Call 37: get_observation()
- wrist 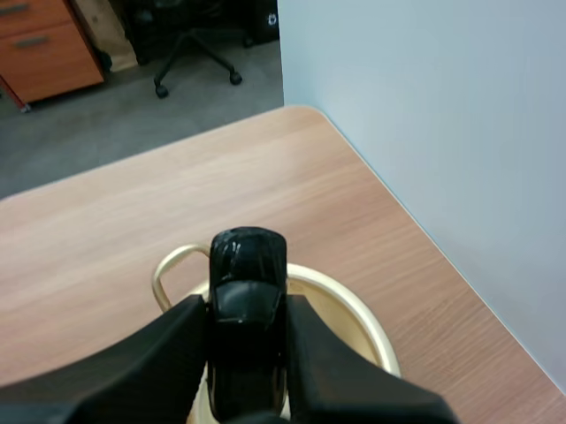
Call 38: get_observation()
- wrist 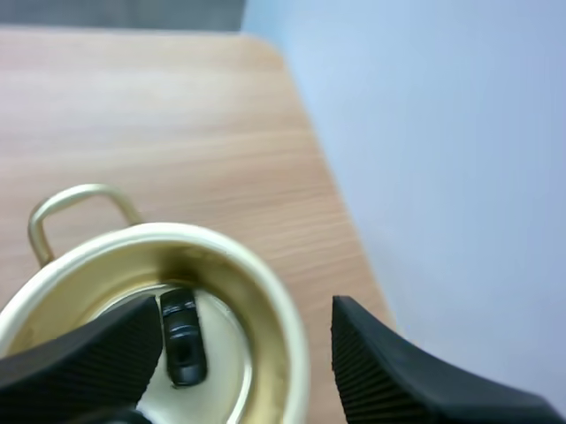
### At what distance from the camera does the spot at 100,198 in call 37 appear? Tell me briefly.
40.1 centimeters, roughly.

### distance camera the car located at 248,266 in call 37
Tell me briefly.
Maybe 11.4 centimeters.

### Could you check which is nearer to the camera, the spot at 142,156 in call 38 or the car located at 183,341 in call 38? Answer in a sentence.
That's the car located at 183,341 in call 38.

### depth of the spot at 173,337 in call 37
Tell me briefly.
Looks like 8.7 centimeters.

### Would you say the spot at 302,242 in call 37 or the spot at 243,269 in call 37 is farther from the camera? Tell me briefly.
the spot at 302,242 in call 37

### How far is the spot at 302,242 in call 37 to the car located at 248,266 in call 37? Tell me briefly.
~23.6 centimeters

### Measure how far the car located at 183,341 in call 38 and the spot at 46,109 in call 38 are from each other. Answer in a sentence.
It comes to 24.1 centimeters.

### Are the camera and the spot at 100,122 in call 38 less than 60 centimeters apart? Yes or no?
yes

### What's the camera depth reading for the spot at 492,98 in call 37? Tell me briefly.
Depth: 21.3 centimeters.

